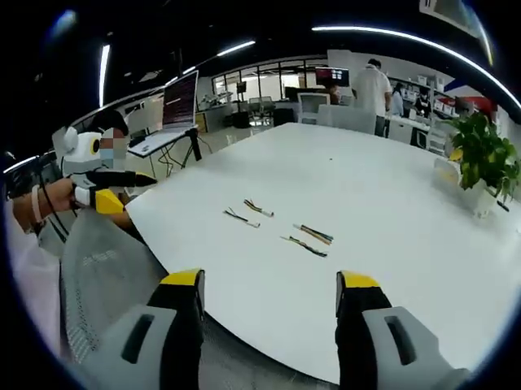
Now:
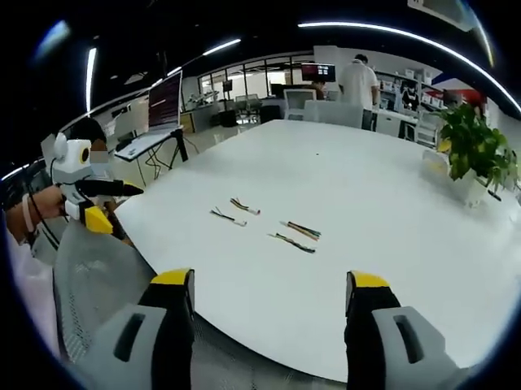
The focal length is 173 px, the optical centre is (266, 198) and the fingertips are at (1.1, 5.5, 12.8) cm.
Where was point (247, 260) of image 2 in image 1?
[260, 261]
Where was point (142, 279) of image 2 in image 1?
[152, 277]
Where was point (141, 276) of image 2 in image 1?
[151, 273]
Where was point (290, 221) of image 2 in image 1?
[303, 225]
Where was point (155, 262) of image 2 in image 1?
[167, 261]
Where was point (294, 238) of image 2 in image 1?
[306, 242]
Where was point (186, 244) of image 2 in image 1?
[198, 243]
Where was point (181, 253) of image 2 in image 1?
[192, 251]
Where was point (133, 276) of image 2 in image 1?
[143, 272]
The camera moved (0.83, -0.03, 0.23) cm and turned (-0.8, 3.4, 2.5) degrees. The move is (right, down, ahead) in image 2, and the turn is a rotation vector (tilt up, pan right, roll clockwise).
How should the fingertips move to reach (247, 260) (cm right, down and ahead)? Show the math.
In image 1: (260, 261)
Lens distortion: small
Corrected for the turn = (260, 261) rotated by (0.8, -3.4, -2.5) degrees = (252, 259)
Shift in x = 252 - 247 = 5 px, too small to triangulate
Estimated depth ≈ 26.9 cm
Right of the camera ≈ -3.1 cm
Down from the camera ≈ 10.2 cm
From the fingertips = (right, down, depth) - fingertips = (-3.1, 10.2, 26.9) - (1.1, 5.5, 12.8) = (-4.2, 4.7, 14.1) cm
If I closed now, would that point be between the fingertips? no
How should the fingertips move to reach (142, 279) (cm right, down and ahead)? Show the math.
In image 1: (152, 277)
Lens distortion: too large to triangulate
Estimated depth ≈ 21.5 cm
Right of the camera ≈ -21.5 cm
Down from the camera ≈ 14.1 cm
From the fingertips = (right, down, depth) - fingertips = (-21.5, 14.1, 21.5) - (1.1, 5.5, 12.8) = (-22.6, 8.6, 8.7) cm
If I closed now, would that point be between the fingertips? no
